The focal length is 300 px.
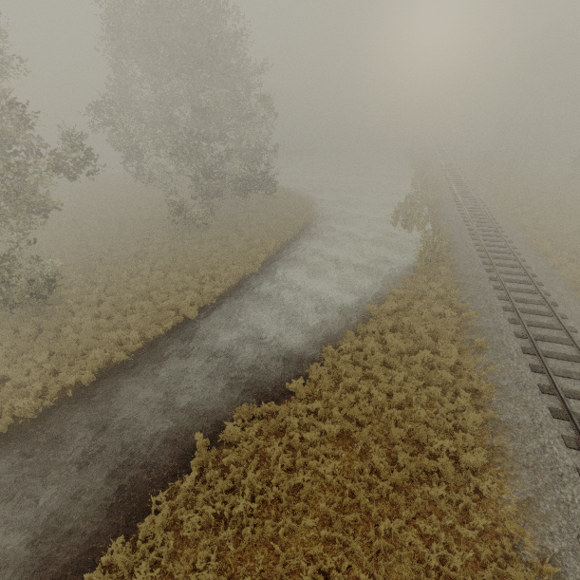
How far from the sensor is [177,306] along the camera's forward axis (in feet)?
54.0

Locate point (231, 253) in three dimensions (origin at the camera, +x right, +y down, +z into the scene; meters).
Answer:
(-4.14, -2.56, 21.40)

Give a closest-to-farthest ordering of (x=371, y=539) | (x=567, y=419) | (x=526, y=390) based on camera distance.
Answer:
(x=371, y=539)
(x=567, y=419)
(x=526, y=390)

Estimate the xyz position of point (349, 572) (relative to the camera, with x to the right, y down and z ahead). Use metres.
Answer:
(1.39, 6.56, 7.13)

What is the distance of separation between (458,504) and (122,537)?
28.8 feet

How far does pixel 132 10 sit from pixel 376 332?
2592 cm

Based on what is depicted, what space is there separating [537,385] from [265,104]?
28037 millimetres

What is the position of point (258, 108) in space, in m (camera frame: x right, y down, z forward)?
(-2.59, -15.04, 25.00)

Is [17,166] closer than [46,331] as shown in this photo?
Yes

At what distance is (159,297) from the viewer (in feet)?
56.2

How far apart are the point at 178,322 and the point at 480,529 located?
1392cm

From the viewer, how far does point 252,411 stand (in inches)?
409

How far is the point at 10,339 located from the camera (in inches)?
574

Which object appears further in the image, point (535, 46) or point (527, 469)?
point (535, 46)

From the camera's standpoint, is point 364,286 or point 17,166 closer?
point 17,166

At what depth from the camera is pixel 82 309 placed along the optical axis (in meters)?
16.0

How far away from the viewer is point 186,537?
7.89m

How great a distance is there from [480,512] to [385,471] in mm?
2546

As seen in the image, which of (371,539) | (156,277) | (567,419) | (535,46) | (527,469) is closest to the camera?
(371,539)

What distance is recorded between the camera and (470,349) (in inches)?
501

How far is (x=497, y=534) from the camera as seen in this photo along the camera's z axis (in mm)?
7555

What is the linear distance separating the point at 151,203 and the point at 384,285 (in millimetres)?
28311

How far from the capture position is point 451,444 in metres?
9.10
